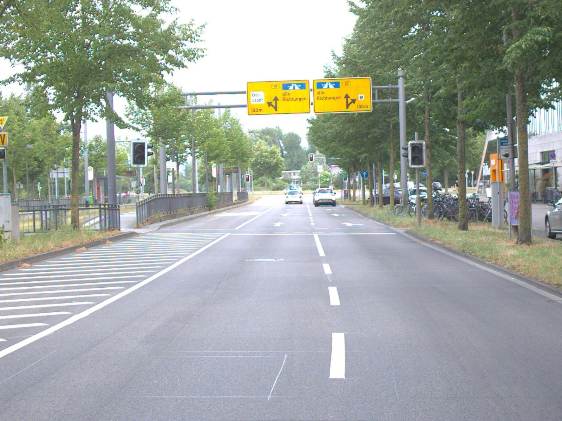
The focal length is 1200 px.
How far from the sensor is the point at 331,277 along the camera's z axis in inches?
809

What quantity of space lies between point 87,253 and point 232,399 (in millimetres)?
20501

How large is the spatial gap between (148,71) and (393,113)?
113ft

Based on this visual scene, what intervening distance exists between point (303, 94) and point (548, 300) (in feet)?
151

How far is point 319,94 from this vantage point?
6145 cm

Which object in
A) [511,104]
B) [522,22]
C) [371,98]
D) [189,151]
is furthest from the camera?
[189,151]

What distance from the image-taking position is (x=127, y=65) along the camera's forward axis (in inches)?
1379

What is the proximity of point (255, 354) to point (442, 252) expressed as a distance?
17.9m

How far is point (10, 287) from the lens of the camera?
1883cm

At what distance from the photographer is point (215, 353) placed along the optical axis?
10920 mm

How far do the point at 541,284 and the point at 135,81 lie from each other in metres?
20.2

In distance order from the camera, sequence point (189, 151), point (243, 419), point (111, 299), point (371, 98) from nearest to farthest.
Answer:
1. point (243, 419)
2. point (111, 299)
3. point (371, 98)
4. point (189, 151)

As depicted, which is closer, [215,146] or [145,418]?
[145,418]

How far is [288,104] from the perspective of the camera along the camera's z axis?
61515mm

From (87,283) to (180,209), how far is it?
3793 centimetres

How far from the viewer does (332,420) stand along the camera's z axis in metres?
7.86

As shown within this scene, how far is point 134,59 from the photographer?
35.3 meters

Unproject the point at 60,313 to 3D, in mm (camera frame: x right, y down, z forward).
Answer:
(-2697, 1248, 14761)

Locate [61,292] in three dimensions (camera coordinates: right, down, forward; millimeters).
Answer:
(-3219, 1195, 17736)

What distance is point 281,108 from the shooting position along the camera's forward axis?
6152cm

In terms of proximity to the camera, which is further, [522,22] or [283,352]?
[522,22]

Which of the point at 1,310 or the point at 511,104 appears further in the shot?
the point at 511,104

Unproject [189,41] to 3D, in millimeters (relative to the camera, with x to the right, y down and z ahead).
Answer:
(-2825, -5200, 37341)
